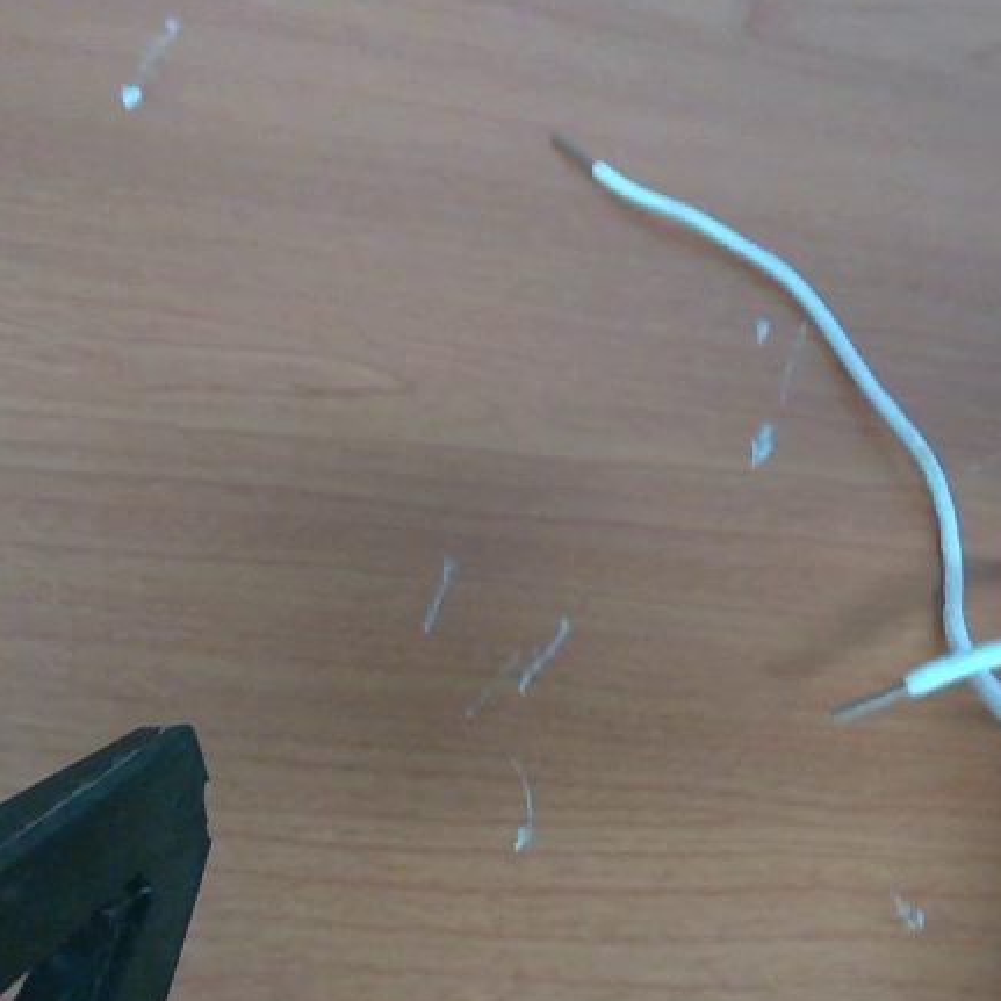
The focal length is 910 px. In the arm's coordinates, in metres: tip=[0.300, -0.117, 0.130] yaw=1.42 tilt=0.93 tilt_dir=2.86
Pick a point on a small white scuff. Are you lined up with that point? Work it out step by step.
Small white scuff: at (565, 628)
Where the gripper would land if it went straight down: (535, 865)
Gap right in the image ≈ 0.005 m
Gap up in the image ≈ 0.054 m
Image right, in the arm's axes = (cos(yaw), sin(yaw)) = (cos(1.42), sin(1.42)) = (0.150, 0.989)
Image up, in the arm's axes = (-sin(yaw), cos(yaw)) = (-0.989, 0.150)
Move = gap right * image right + gap up * image up = 0.005 * (0.150, 0.989) + 0.054 * (-0.989, 0.150) = (-0.053, 0.013) m
Goal = tip + move = (0.300, -0.117) + (-0.053, 0.013) = (0.247, -0.104) m
Length of the move = sqrt((-0.053)^2 + 0.013^2) = 0.055 m
Lined up (within 0.02 m)? 0.055 >= 0.02, so no
